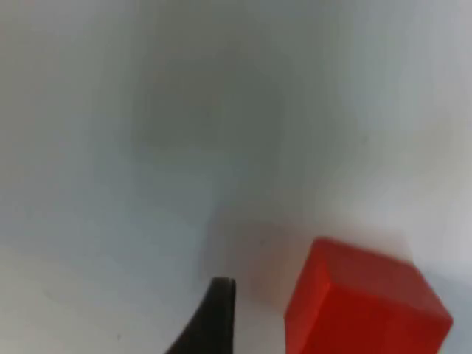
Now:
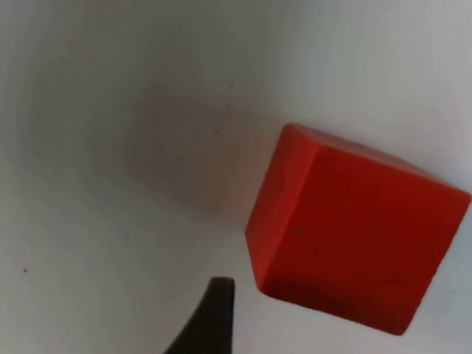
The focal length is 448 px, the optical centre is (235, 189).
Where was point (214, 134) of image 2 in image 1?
[260, 241]
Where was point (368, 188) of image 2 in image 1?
[369, 316]
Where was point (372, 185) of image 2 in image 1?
[371, 314]
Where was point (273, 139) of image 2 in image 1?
[306, 246]
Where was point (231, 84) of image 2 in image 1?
[273, 205]
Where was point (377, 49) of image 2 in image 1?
[392, 181]
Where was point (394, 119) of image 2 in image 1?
[408, 233]
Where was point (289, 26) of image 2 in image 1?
[318, 163]
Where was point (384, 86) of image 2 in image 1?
[398, 208]
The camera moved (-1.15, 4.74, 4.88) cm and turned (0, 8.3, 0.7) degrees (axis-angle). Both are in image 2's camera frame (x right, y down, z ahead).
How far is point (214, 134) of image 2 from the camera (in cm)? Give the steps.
Match in image 1: (260, 241)
Lens distortion: small
Without the rotation = (260, 241) rotated by (0, -8.3, -0.7) degrees = (196, 241)
Parallax in y = 241 - 134 = 107 px
Pixels from centre = 241 - 189 = 52 px
Depth = (focal length * move down - pixels from centre * move ahead) / parallax = (448 * 4.74 - 52 * 4.88) / 107 = (2123.52 - 253.76) / 107 = 1869.76 / 107 = 17.5 cm
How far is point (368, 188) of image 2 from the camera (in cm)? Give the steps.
Match in image 1: (369, 316)
Lens distortion: small
Without the rotation = (369, 316) rotated by (0, -8.3, -0.7) degrees = (302, 311)
Parallax in y = 311 - 188 = 123 px
Pixels from centre = 311 - 189 = 122 px
Depth = (focal length * move down - pixels from centre * move ahead) / parallax = (448 * 4.74 - 122 * 4.88) / 123 = (2123.52 - 595.36) / 123 = 1528.16 / 123 = 12.4 cm
